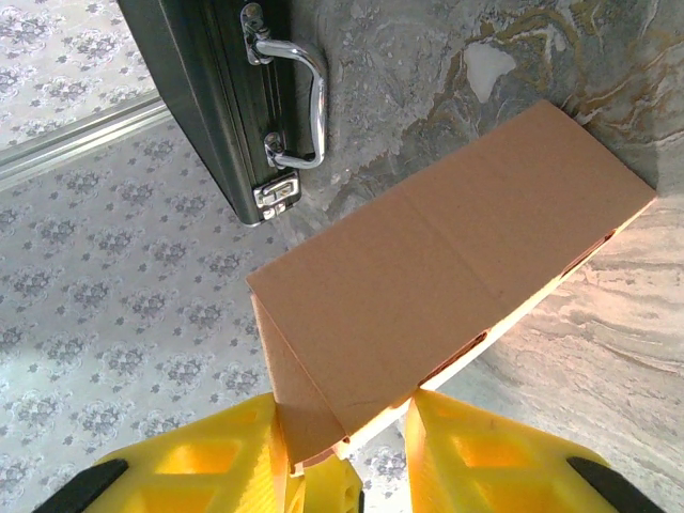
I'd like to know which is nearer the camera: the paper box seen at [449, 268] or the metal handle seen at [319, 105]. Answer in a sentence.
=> The nearer one is the paper box.
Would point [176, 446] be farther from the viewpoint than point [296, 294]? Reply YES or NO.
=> NO
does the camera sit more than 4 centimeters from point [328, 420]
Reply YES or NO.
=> YES
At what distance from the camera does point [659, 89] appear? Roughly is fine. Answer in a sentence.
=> I'd say 10 centimeters.
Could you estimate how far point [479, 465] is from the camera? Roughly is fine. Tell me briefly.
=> 7 centimeters, roughly.
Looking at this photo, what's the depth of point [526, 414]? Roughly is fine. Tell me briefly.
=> 24 centimeters or so.
